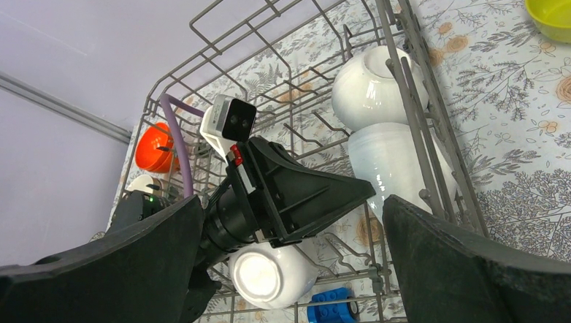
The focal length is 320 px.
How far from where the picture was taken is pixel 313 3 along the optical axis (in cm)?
64.8

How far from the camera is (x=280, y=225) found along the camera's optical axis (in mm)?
267

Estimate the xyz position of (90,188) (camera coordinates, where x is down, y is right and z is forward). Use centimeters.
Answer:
(7.8, -55.1, 90.2)

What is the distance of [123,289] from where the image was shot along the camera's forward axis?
0.082 meters

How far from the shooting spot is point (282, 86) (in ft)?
2.097

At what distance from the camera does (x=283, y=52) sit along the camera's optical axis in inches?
27.00

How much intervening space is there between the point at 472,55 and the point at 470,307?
44.4cm

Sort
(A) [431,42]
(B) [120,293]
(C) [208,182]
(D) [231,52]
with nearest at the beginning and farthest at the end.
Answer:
(B) [120,293] → (A) [431,42] → (C) [208,182] → (D) [231,52]

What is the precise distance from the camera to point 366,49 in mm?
542

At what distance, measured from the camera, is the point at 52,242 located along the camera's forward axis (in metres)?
0.788

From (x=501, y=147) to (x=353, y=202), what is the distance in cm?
22.6

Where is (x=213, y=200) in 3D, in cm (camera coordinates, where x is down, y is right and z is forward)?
(3.9, -7.1, 31.5)

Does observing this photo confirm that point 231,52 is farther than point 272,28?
Yes

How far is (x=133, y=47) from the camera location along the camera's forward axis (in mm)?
733

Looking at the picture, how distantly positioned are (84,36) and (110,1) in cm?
12.9

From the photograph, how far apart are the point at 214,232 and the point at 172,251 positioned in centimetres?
19.3

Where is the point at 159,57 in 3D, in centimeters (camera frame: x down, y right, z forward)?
(-24.9, -30.1, 76.1)

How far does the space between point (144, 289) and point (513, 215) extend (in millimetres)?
365

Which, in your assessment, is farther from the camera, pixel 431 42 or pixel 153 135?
pixel 153 135

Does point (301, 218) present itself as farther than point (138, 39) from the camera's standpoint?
No

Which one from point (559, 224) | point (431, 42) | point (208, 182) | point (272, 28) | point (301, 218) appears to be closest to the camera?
point (301, 218)

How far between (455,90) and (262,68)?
421 millimetres

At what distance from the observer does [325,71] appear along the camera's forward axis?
1.773 feet
